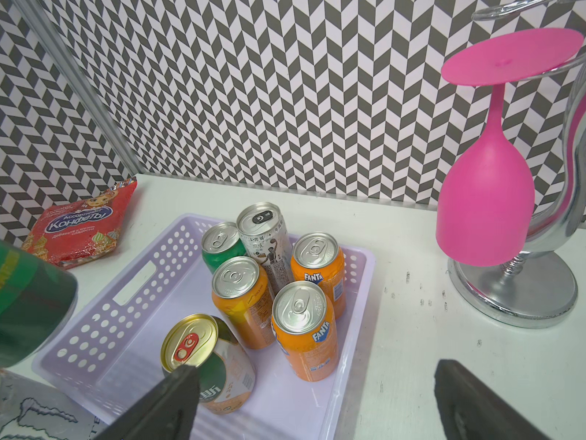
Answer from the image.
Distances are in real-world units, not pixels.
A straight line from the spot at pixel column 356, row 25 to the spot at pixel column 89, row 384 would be 24 inches long.
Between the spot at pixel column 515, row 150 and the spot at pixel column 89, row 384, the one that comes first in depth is the spot at pixel column 515, row 150.
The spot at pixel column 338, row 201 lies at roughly 21 inches from the camera.
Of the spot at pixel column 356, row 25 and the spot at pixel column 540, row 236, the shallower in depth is the spot at pixel column 540, row 236.
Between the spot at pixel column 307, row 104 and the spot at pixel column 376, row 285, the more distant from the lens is the spot at pixel column 307, row 104.
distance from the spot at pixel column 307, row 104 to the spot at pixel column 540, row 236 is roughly 15 inches
